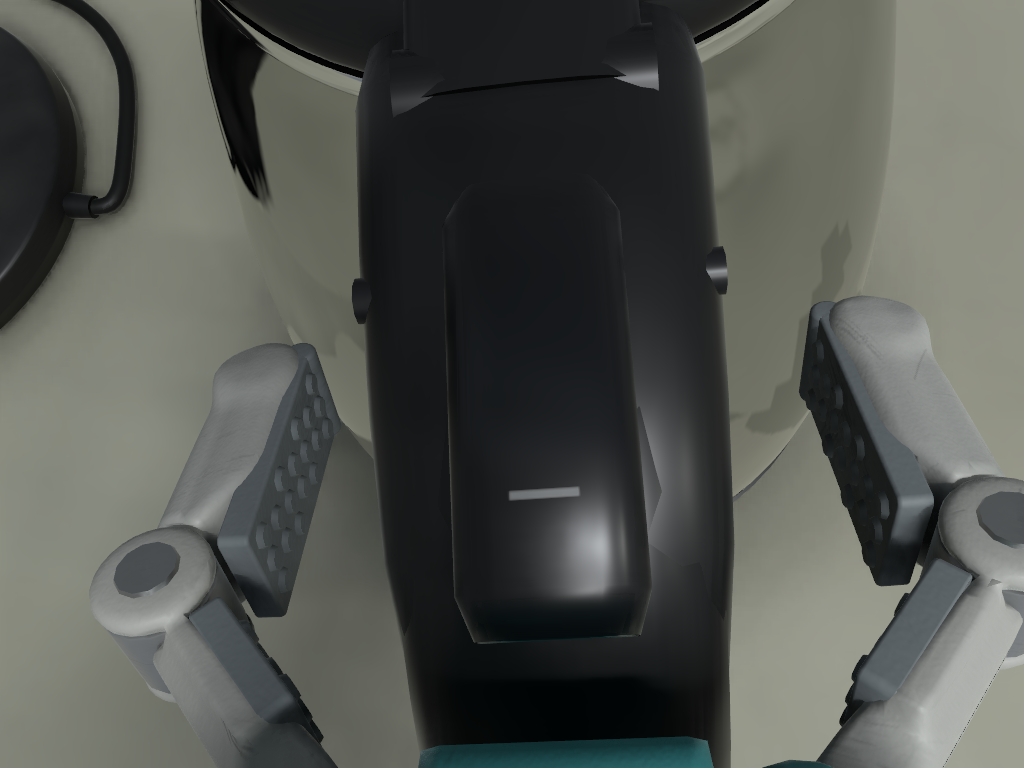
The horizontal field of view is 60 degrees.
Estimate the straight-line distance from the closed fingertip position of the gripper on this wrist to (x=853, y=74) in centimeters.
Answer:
5.8

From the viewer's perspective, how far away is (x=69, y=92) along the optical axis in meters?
0.35

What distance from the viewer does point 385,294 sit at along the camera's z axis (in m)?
0.08

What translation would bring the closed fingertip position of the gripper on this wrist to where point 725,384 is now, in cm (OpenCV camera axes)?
(1.2, 0.1, -4.1)

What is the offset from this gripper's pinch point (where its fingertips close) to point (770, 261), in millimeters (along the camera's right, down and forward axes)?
(33, -17, 16)

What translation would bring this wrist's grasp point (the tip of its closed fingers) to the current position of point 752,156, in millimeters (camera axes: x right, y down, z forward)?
(25, -29, -4)

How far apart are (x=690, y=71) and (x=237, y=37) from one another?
0.06 m

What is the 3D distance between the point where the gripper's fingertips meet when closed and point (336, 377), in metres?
0.07

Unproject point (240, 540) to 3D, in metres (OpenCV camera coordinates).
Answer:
(-0.029, 0.017, 0.095)

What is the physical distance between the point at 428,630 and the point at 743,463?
14.3 cm

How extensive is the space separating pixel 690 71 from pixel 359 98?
0.107 ft

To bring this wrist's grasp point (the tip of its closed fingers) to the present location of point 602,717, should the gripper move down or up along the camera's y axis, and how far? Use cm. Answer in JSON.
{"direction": "down", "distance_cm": 3.0}

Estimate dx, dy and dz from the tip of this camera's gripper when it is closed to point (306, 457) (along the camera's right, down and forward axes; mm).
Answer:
(-33, 11, -7)

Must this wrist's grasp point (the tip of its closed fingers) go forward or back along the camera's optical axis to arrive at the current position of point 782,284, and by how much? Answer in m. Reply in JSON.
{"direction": "forward", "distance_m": 0.024}

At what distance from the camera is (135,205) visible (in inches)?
12.90

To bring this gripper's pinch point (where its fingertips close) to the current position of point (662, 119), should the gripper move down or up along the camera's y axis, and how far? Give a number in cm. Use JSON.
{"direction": "up", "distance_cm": 2.3}

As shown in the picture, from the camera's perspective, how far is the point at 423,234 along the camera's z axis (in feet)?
0.26

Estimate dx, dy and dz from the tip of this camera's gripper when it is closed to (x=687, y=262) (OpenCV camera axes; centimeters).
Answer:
(0.9, -0.9, -4.3)

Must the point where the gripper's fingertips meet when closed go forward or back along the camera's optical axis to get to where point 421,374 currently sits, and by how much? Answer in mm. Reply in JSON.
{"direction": "back", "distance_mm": 43}

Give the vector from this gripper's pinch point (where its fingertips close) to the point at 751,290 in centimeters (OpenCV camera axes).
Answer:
(3.1, -1.3, 1.9)
